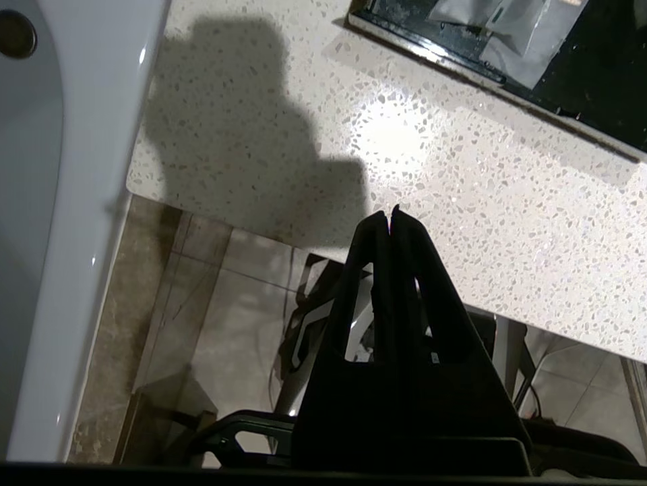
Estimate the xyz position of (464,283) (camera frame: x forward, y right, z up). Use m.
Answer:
(0.302, 0.099, -0.029)

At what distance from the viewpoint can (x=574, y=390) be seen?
140.3cm

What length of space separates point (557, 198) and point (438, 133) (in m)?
0.09

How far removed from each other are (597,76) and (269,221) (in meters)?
0.22

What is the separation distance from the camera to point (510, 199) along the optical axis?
0.28m

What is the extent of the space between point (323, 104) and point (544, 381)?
4.825 ft

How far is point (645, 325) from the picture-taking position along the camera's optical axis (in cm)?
31.0

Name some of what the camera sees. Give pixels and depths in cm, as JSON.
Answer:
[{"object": "drawer", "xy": [629, 88], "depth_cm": 25.8}]

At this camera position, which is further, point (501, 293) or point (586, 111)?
point (501, 293)

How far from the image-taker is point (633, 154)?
25.1 centimetres

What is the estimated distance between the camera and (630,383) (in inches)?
54.98

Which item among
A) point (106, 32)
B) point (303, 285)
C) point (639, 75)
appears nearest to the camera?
point (639, 75)

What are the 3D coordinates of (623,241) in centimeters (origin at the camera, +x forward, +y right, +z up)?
(29.3, 21.1, 0.1)

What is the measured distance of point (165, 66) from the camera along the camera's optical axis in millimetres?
263

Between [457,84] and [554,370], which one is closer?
[457,84]

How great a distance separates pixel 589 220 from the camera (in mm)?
288

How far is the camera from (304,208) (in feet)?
0.94

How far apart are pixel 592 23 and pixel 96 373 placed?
2.200 feet
